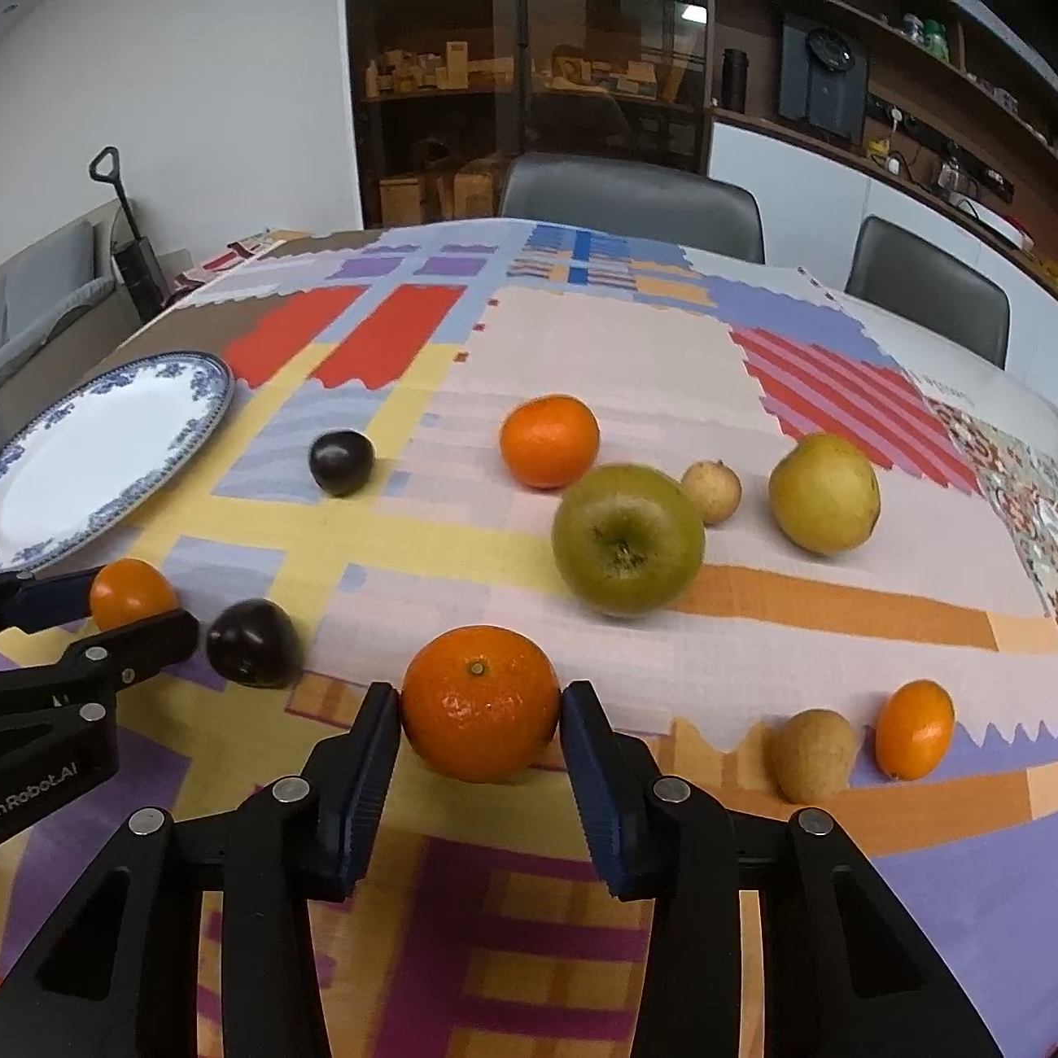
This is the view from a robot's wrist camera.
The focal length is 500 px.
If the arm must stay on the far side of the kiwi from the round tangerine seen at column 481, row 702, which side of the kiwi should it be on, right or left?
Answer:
Right.
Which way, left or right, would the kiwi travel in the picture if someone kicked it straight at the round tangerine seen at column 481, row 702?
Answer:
Left.
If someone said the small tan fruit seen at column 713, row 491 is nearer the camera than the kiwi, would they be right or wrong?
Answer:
Wrong.
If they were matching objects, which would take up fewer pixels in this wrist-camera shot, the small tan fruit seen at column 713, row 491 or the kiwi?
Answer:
The small tan fruit.
